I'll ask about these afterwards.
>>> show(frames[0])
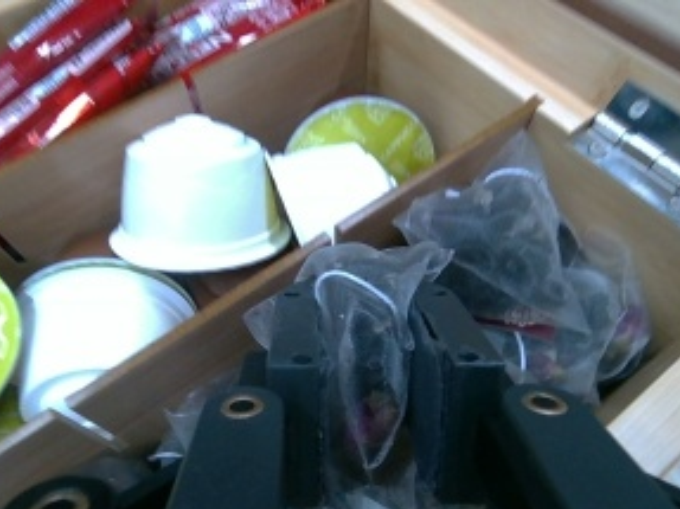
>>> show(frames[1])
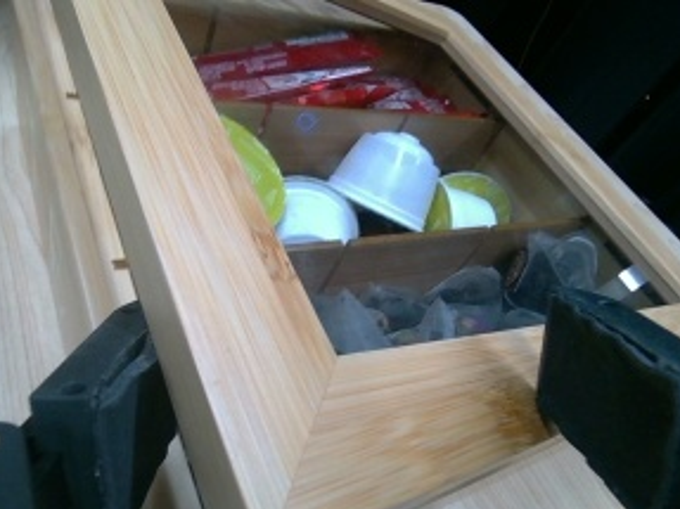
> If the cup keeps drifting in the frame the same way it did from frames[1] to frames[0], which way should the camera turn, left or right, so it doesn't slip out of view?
Left
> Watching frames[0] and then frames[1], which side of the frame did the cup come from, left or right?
Left
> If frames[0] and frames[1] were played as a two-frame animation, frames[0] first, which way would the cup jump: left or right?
Right
